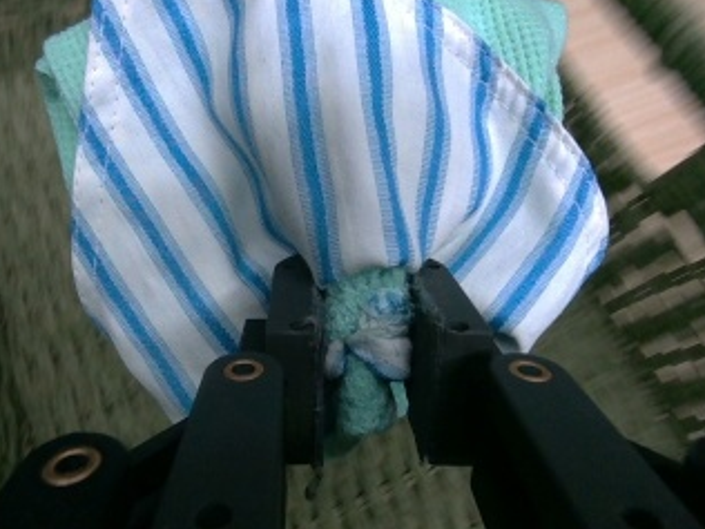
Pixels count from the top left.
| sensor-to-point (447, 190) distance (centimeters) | 9.4 |
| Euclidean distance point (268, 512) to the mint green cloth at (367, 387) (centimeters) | 4.5 |
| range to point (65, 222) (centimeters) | 22.3 |
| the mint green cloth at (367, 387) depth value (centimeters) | 9.1 |
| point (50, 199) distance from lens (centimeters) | 22.6 |
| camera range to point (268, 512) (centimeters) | 4.7 |
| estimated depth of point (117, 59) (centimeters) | 9.3 |
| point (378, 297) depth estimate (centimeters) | 9.2 |
